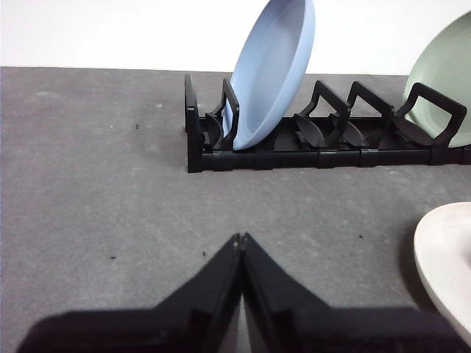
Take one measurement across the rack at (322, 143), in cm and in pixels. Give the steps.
Actual span: about 11.1 cm
Opposite edges: (326, 85), (329, 167)
Span in pixels = sqrt((329 - 326)^2 + (167 - 85)^2) = 82 px
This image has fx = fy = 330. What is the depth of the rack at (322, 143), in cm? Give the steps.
Distance = focal length * actual span / span in pixels = 330 * 11.1 / 82 = 44.7 cm
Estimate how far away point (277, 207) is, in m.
0.342
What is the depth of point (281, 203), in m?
0.350
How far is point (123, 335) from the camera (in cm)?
5.2
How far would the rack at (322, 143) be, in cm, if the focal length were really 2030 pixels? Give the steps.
Distance = focal length * actual span / span in pixels = 2030 * 11.1 / 82 = 274.8 cm
